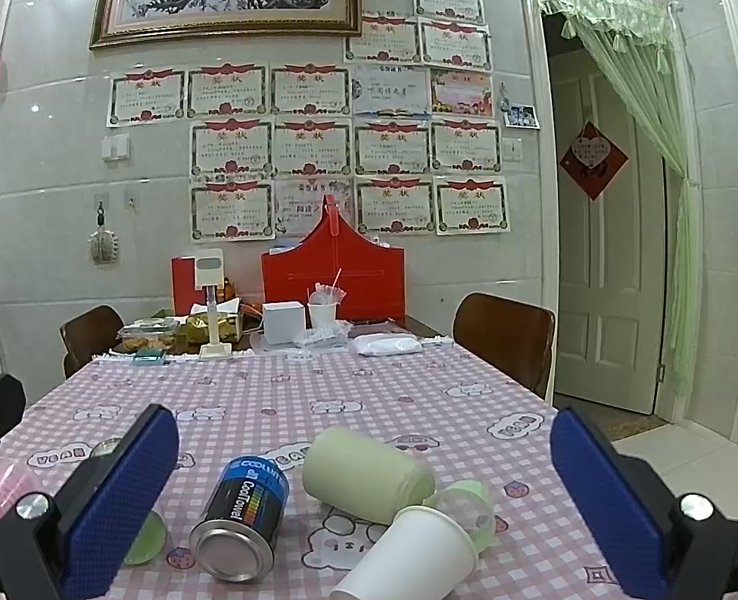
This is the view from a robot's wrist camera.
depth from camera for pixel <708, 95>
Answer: 162 cm
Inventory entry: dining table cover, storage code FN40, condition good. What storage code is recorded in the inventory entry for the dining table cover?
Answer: The recorded storage code is FN40.
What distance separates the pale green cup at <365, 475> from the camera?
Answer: 38 cm
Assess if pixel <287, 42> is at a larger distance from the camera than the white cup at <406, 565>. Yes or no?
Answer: yes
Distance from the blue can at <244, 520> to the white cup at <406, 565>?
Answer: 12 cm
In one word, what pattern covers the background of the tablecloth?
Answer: Checkered
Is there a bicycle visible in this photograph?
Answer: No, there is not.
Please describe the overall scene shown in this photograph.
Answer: The photograph shows a domestic room with a cloth-covered table on which several cups and a can lie on their sides. Rows of certificates are mounted on the tiled wall behind it, and a red container and assorted items stand at the far end. A door with a red diamond-shaped decoration and a light green curtain is visible on the right.
